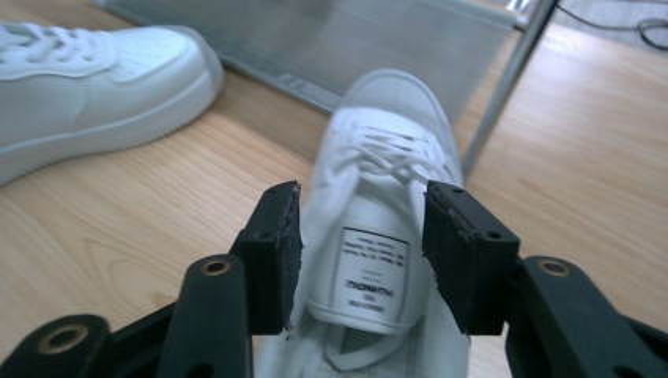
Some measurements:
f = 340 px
So is the point at (222, 337) further from the camera than 10 centimeters, would you say? Format: JSON
Answer: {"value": false}
So is the point at (276, 255) further from the camera than 15 centimeters, would you say? Format: JSON
Answer: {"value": false}
So is the point at (490, 227) further from the camera than 10 centimeters, would you say? Format: JSON
Answer: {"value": false}
So is the point at (263, 277) further from the camera than 3 centimeters, would you say? Format: JSON
Answer: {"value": true}
So is the point at (37, 104) further from the camera than 40 centimeters, would you say? Format: JSON
Answer: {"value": false}
So is the point at (183, 270) further from the camera than 50 centimeters, would you say? Format: JSON
Answer: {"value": false}
Tell me the distance between the camera and the point at (309, 87). Report lengths in centimetres. Round it. Format: JSON
Answer: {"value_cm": 33}
What's the length of the vector from the point at (183, 270) to the point at (309, 87) (centimetres)? Round it. Format: JSON
Answer: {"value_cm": 20}
